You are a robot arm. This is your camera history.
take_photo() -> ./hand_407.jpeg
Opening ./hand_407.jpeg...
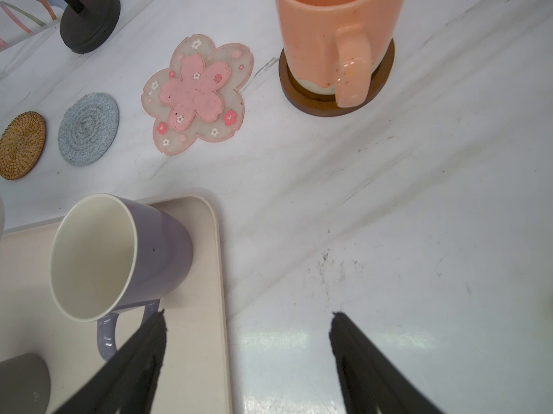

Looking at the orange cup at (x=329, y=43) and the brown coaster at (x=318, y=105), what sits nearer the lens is the orange cup.
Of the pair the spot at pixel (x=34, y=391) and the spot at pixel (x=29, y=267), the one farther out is the spot at pixel (x=29, y=267).
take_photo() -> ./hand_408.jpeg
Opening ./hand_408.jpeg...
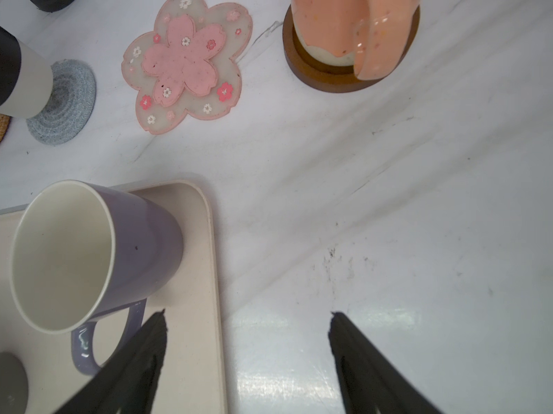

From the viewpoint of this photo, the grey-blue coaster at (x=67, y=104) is 0.243 m away.
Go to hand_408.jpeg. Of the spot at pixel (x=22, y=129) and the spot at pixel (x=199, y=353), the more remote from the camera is the spot at pixel (x=22, y=129).
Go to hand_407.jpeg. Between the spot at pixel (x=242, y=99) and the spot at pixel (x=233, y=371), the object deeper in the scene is the spot at pixel (x=242, y=99).
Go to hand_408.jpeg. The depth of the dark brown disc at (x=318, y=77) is 0.200 m.
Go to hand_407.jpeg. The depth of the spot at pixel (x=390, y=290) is 0.204 m.
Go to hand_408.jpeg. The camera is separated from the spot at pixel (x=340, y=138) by 0.203 m.
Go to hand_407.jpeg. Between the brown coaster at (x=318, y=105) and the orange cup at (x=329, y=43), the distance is 0.072 m.
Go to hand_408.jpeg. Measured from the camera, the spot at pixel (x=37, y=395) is 0.214 m away.
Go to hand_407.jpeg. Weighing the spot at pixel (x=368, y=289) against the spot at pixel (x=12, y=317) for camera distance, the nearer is the spot at pixel (x=368, y=289).
